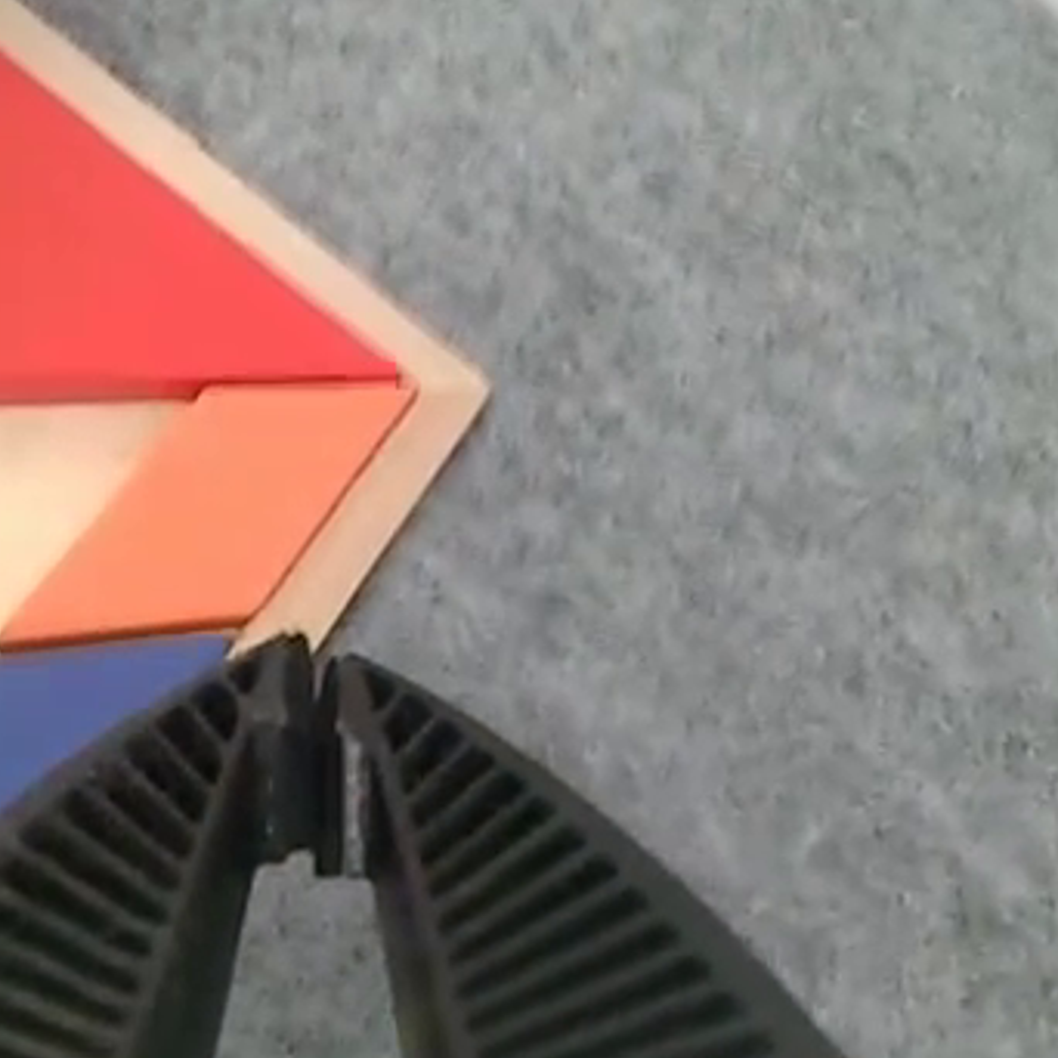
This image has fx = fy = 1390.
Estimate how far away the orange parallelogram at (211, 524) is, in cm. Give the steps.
Real size: about 2.6 cm
Endpoints: (138, 465), (280, 580)
Apparent size = sqrt((280 - 138)^2 + (580 - 465)^2) = 183 px
Depth = focal length * real size / apparent size = 1390 * 2.6 / 183 = 19.7 cm
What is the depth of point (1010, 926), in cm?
23.4
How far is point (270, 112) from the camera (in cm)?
24.1
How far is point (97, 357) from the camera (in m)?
0.20
